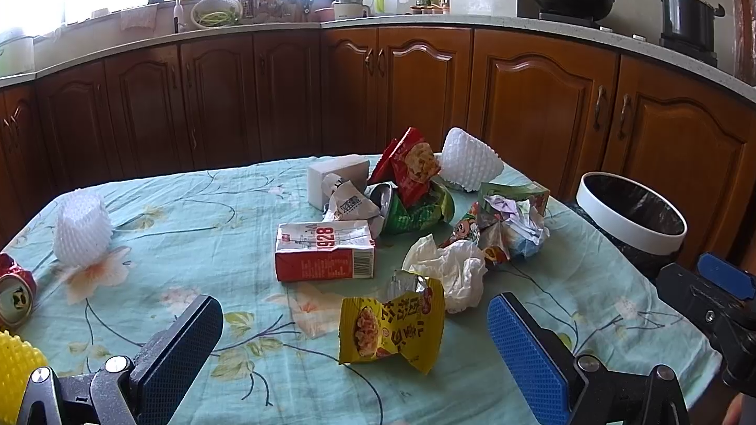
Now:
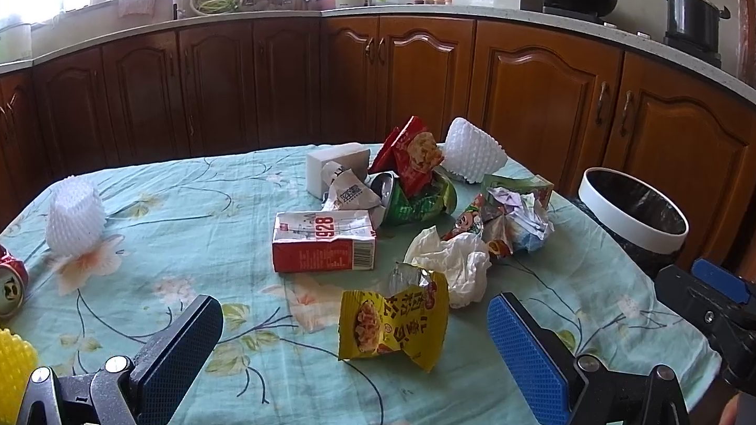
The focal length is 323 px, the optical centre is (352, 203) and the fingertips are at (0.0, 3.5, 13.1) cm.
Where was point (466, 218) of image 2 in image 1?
[463, 226]
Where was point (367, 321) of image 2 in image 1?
[367, 326]
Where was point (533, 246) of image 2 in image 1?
[529, 251]
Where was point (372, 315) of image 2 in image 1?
[370, 320]
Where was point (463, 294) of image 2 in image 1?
[459, 300]
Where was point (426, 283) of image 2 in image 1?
[423, 289]
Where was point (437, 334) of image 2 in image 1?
[434, 338]
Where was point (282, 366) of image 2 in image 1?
[285, 371]
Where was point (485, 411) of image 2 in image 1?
[483, 411]
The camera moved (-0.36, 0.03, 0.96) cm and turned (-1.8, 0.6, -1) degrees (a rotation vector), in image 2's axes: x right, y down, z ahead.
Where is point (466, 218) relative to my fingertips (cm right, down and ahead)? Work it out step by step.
Same point in image 1: (463, 226)
Lens distortion: small
Without the rotation = (463, 226) rotated by (1.8, -0.6, 1) degrees = (459, 218)
Disparity in x = 459 - 466 = -7 px, too small to triangulate
Depth ≈ 28.0 cm
Right of the camera ≈ 10.3 cm
Down from the camera ≈ 1.3 cm
From the fingertips = (right, down, depth) - fingertips = (10.3, 1.3, 28.0) - (0.0, 3.5, 13.1) = (10.3, -2.2, 14.9) cm
Between the fingers? no
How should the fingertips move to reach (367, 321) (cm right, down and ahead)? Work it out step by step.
Same point in image 1: (367, 326)
Lens distortion: small
Without the rotation = (367, 326) rotated by (1.8, -0.6, 1) degrees = (361, 315)
Disparity in x = 361 - 367 = -6 px, too small to triangulate
Depth ≈ 18.4 cm
Right of the camera ≈ 0.9 cm
Down from the camera ≈ 7.0 cm
From the fingertips = (right, down, depth) - fingertips = (0.9, 7.0, 18.4) - (0.0, 3.5, 13.1) = (0.9, 3.5, 5.3) cm
Between the fingers? no
